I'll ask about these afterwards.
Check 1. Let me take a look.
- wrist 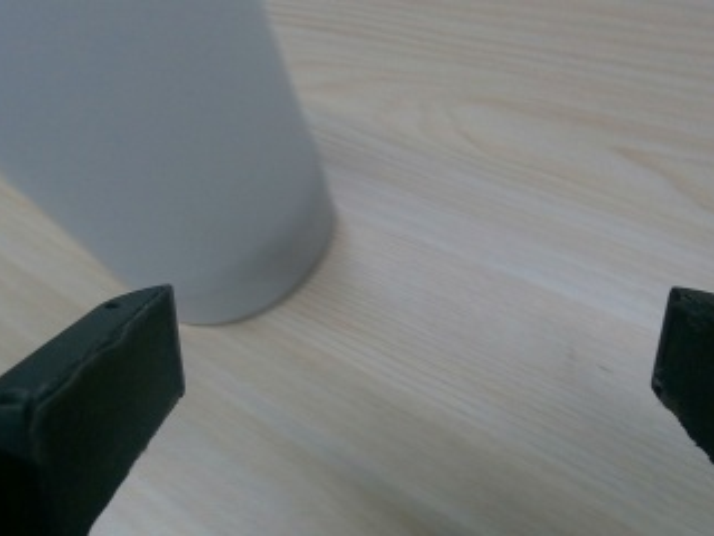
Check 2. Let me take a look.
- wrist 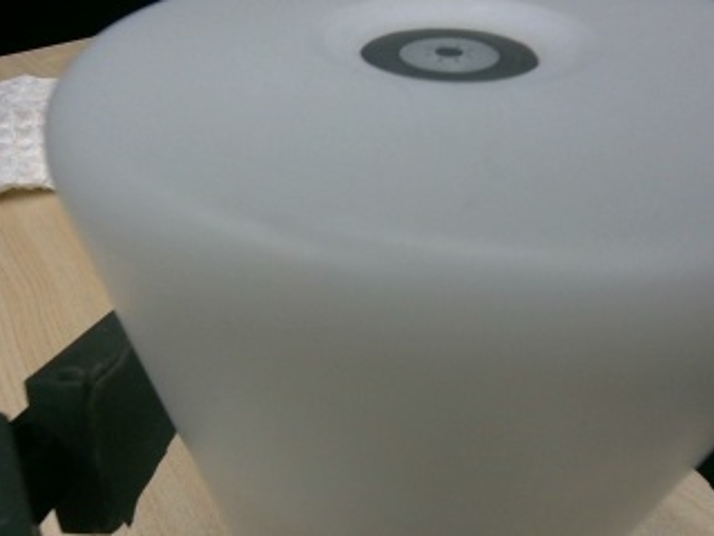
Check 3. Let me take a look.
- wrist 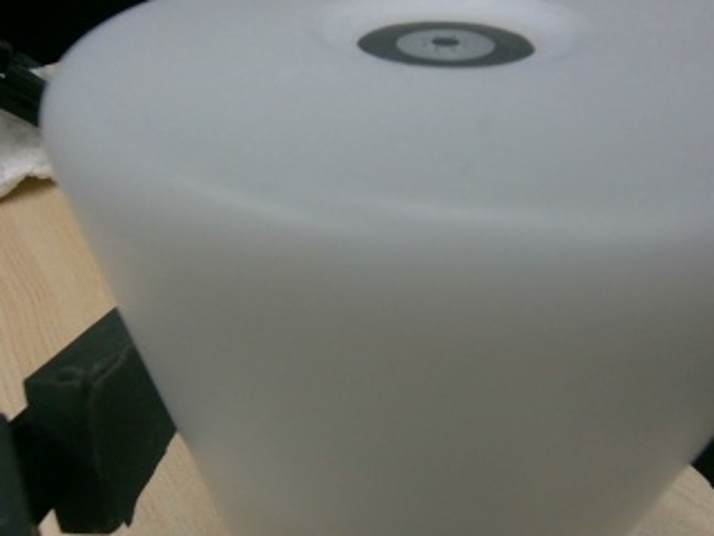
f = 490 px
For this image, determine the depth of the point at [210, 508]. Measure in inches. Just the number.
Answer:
5.2
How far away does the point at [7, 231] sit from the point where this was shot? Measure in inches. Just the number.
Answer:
9.2
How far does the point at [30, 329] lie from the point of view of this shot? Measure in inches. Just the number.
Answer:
7.3
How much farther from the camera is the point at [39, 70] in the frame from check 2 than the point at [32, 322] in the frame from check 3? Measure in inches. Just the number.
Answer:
7.4
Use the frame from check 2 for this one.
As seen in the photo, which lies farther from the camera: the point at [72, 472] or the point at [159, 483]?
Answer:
point at [159, 483]
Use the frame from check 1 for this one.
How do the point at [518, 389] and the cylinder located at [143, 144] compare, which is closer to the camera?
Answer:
cylinder located at [143, 144]
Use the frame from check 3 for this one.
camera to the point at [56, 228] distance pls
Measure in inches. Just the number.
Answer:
9.2
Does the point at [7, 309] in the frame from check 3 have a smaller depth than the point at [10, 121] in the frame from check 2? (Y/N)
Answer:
Y
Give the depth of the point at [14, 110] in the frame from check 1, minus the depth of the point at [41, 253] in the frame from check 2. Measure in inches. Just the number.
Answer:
-4.6
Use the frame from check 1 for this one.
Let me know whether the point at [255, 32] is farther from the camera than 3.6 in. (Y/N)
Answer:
Y
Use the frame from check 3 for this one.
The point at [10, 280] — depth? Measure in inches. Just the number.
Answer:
8.1
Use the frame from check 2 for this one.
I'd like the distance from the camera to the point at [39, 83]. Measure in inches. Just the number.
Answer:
13.3
